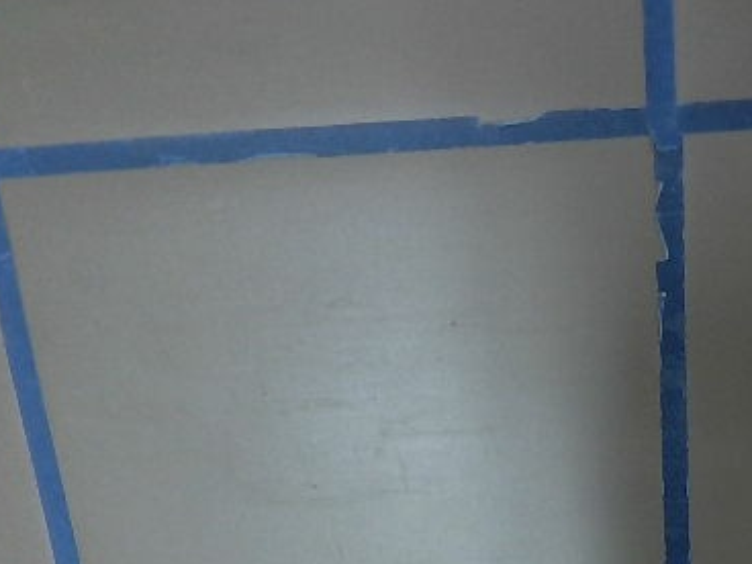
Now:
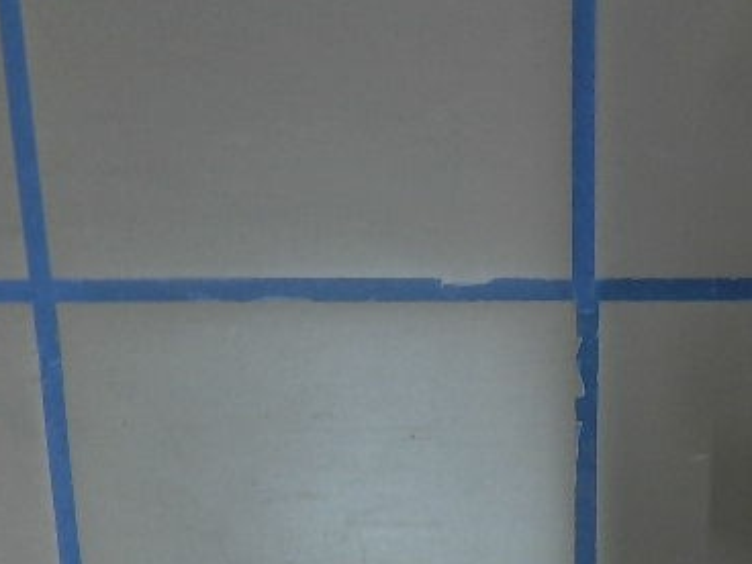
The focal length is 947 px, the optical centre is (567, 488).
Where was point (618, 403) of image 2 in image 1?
[710, 265]
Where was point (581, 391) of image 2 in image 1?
[663, 253]
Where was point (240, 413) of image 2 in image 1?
[238, 306]
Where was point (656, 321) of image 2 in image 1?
out of view
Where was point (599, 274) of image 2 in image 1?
[682, 99]
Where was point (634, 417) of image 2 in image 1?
[731, 283]
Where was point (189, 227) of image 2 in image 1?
[151, 67]
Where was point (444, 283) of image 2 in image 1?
[482, 119]
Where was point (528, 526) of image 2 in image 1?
[602, 427]
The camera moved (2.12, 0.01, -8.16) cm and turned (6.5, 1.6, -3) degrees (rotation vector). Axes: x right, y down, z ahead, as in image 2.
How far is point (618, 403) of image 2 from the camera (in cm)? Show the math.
Match in image 1: (710, 265)
Lens distortion: small
Corrected for the turn = (710, 265) rotated by (-6.5, -1.6, 3) degrees = (689, 383)
Disparity in x = 689 - 618 = 71 px
Pixels from centre = 689 - 567 = 122 px
Depth = (focal length * move right - pixels from centre * move ahead) / disparity = (947 * 2.12 - 122 * (-8.16)) / 71 = (2007.64 - (-995.52)) / 71 = 3003.16 / 71 = 42.3 cm
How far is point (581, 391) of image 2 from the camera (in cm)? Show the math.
Match in image 1: (663, 253)
Lens distortion: small
Corrected for the turn = (663, 253) rotated by (-6.5, -1.6, 3) degrees = (644, 369)
Disparity in x = 644 - 581 = 63 px
Pixels from centre = 644 - 567 = 77 px
Depth = (focal length * move right - pixels from centre * move ahead) / disparity = (947 * 2.12 - 77 * (-8.16)) / 63 = (2007.64 - (-628.32)) / 63 = 2635.96 / 63 = 41.8 cm
